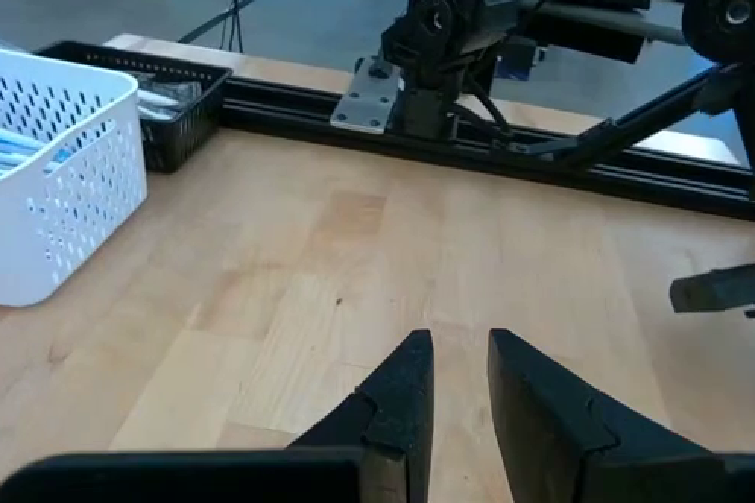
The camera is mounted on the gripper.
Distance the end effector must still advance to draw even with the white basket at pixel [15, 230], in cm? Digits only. 13.2
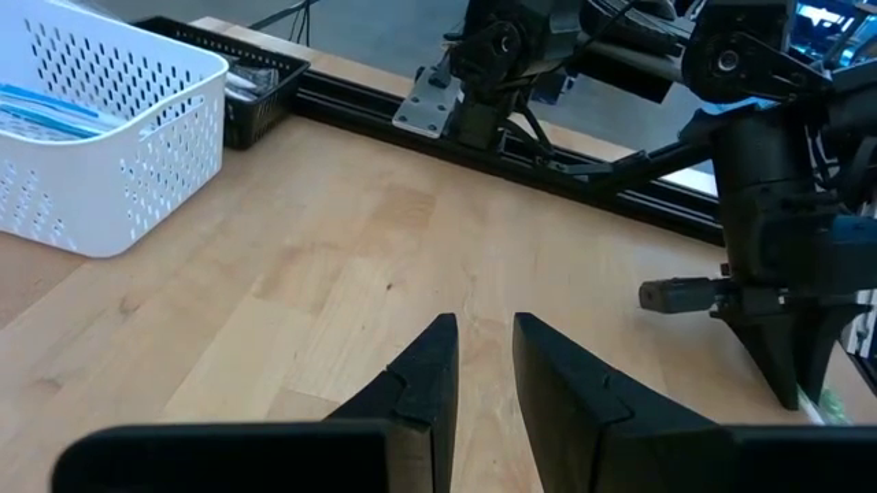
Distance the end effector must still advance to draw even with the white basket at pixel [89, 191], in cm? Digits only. 12.6
